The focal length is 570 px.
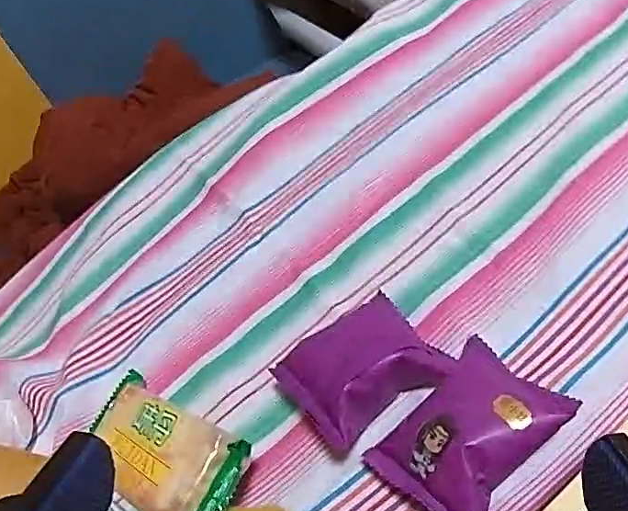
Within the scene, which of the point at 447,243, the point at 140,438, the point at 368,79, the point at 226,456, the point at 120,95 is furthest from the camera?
the point at 120,95

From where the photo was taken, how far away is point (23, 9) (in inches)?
28.48

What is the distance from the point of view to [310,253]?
0.975ft

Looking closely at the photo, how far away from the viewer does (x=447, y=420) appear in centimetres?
18.2

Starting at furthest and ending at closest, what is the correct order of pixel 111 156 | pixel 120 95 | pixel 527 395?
pixel 120 95
pixel 111 156
pixel 527 395

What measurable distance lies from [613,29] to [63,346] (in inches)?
16.04

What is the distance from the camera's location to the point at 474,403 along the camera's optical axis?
182mm

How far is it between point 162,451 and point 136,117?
323 millimetres

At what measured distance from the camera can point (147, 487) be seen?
0.709ft

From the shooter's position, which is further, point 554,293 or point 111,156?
point 111,156

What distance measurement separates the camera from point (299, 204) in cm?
32.1

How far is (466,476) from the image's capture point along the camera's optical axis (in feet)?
0.555

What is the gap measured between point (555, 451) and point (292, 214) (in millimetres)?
192

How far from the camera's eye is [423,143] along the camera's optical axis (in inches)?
12.29

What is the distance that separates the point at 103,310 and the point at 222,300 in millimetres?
90

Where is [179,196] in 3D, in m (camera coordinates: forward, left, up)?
(0.371, 0.090, 0.040)

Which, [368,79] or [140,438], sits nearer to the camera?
[140,438]

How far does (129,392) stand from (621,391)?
22.4 centimetres

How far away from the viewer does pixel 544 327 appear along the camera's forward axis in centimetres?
21.7

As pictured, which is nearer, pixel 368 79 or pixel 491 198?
pixel 491 198

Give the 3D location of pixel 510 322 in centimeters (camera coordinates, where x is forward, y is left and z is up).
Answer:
(22.6, -8.2, -2.8)

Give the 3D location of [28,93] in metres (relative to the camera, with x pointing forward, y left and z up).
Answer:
(0.777, 0.444, 0.252)

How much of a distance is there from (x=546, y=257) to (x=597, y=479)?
15.4 centimetres
